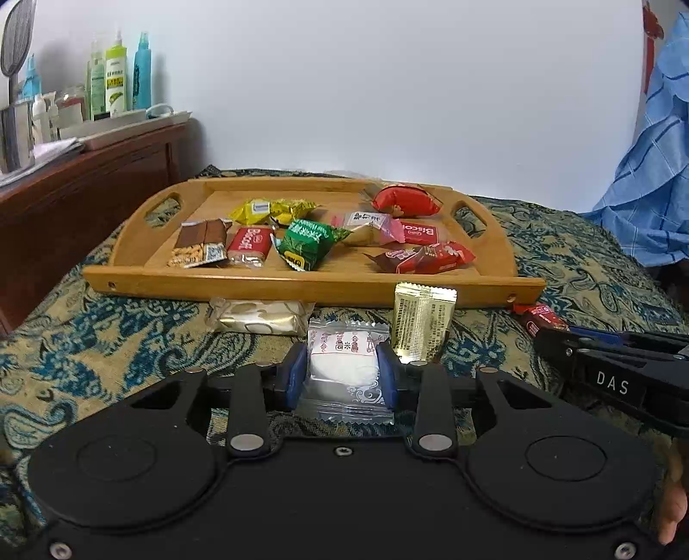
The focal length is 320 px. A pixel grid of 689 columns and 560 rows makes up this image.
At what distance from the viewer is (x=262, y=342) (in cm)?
19.1

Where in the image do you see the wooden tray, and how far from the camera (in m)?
(301,286), 0.210 m

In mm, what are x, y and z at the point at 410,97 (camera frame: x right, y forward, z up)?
(126, 536, 330)

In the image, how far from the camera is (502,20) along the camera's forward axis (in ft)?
1.389

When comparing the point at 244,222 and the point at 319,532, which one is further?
the point at 244,222

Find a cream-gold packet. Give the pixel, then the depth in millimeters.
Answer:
[259,317], 191 millimeters

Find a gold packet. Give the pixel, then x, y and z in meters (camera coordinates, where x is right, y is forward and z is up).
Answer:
(422, 322), at (0.044, 0.175, -0.029)

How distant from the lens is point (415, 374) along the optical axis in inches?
3.95

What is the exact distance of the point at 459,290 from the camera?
218 mm

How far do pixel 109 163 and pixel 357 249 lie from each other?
14.29 inches

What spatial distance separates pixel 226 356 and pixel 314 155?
51.1 cm

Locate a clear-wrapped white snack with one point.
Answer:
(345, 366)

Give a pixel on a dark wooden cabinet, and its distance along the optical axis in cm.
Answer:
(86, 194), 31.1 cm

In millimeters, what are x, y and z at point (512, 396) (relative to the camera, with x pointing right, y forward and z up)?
(50, 80, -37)

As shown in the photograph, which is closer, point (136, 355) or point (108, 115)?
point (136, 355)

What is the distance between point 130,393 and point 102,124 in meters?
0.407

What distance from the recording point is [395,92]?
1.750 feet

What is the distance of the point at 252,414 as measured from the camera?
0.231ft

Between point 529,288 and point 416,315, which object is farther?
point 529,288

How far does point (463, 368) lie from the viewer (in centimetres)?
18.4

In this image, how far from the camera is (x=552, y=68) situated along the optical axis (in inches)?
17.97

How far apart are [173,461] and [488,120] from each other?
0.676 metres
